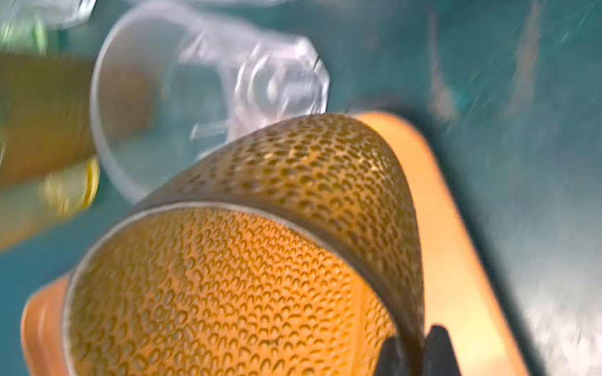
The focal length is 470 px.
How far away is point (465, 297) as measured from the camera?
0.25 meters

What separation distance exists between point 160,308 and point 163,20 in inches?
5.07

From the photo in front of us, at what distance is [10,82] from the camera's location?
10.73 inches

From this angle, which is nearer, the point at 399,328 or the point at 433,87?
the point at 399,328

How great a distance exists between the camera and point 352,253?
0.09 metres

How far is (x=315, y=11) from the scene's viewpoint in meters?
0.27

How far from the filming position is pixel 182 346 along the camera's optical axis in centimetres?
13.4

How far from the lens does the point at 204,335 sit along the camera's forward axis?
136 mm

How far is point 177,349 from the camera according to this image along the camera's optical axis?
0.13 m

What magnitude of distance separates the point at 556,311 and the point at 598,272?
0.03 meters

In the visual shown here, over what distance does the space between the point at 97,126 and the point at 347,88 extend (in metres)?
0.12

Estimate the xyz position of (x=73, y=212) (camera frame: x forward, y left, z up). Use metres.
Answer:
(0.401, 0.161, -0.011)

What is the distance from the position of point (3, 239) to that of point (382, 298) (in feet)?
1.10

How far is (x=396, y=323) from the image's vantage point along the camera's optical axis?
0.293ft

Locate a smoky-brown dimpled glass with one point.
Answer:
[247,321]

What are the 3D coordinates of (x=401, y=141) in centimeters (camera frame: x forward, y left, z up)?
(24.8, -5.4, 2.4)

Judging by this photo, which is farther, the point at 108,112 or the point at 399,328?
the point at 108,112
